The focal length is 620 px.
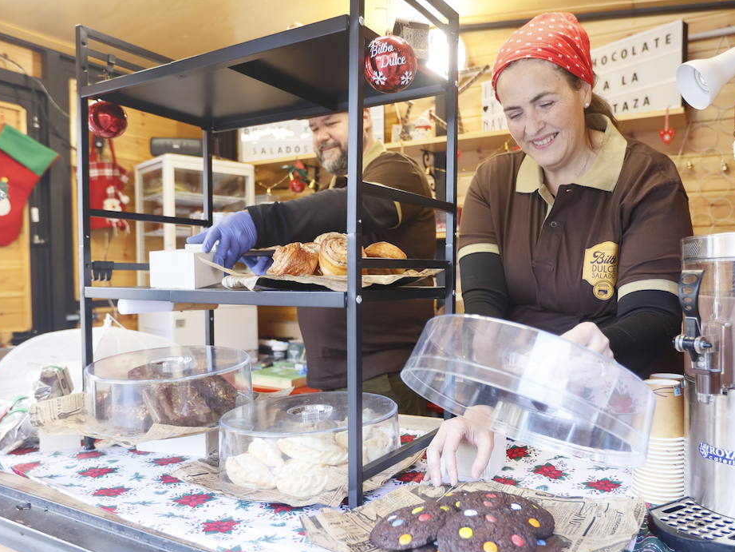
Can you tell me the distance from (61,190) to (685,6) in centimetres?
373

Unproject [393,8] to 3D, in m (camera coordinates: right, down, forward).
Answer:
(0.14, -1.35, 3.19)

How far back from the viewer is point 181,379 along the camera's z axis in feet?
3.49

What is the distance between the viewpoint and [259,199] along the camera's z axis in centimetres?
452

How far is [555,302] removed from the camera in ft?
5.11

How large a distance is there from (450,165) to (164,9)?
281 cm

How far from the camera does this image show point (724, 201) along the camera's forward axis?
284 centimetres

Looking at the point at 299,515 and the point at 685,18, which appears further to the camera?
the point at 685,18

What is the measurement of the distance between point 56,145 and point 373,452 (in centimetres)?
387

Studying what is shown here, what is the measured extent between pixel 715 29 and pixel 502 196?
6.50 ft

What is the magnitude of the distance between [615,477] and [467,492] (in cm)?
32

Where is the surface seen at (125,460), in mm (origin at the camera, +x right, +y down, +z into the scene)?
(-422, 324, 1118)

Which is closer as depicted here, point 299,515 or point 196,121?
point 299,515

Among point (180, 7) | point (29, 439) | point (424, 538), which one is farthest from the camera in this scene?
point (180, 7)

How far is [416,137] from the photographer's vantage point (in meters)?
3.34

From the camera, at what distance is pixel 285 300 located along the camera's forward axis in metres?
0.89

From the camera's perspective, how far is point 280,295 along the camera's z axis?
0.90 m

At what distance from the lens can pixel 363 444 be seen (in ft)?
2.92

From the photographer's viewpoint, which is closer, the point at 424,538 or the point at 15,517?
the point at 424,538

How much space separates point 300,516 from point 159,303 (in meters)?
0.46

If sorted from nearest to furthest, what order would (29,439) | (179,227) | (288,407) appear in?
1. (288,407)
2. (29,439)
3. (179,227)

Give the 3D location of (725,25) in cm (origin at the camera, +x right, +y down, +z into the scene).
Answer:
(169, -118, 285)

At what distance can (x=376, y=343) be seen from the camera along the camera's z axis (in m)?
1.77
